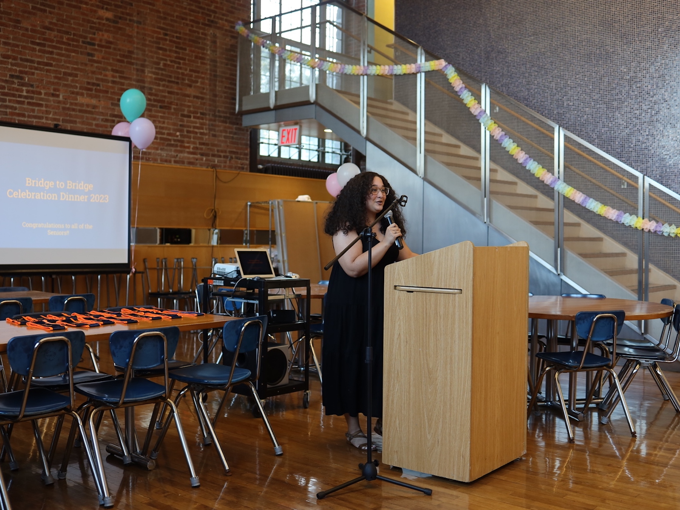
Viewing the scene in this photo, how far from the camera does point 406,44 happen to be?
28.2ft

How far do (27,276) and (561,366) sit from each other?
20.7 feet

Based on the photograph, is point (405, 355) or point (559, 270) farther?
point (559, 270)

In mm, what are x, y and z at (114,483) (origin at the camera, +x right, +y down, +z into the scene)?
(-1163, 1180, 3477)

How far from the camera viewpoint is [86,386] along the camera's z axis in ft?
11.8

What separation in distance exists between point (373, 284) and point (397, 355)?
0.49m

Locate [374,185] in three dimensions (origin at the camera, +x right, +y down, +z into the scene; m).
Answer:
(0.20, -0.40, 3.88)

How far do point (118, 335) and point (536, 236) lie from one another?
5.43m

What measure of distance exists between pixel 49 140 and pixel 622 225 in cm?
617

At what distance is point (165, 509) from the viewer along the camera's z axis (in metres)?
3.12

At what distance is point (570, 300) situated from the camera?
5.73 meters

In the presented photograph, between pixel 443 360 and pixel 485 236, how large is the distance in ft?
15.6

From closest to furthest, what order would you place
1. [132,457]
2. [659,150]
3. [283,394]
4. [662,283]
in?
1. [132,457]
2. [283,394]
3. [662,283]
4. [659,150]

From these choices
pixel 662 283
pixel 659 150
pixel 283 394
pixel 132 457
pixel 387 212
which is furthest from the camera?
pixel 659 150

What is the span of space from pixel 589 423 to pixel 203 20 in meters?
8.39

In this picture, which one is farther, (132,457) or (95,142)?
(95,142)

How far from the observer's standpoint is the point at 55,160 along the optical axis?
720 centimetres

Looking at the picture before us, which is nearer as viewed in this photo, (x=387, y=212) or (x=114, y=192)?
(x=387, y=212)

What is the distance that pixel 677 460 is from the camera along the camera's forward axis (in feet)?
13.2

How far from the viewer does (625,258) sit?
23.6ft

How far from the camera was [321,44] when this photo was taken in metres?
9.37

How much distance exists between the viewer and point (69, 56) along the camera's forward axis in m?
9.05

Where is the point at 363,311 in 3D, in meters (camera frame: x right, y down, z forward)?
(0.13, 0.32, 3.85)
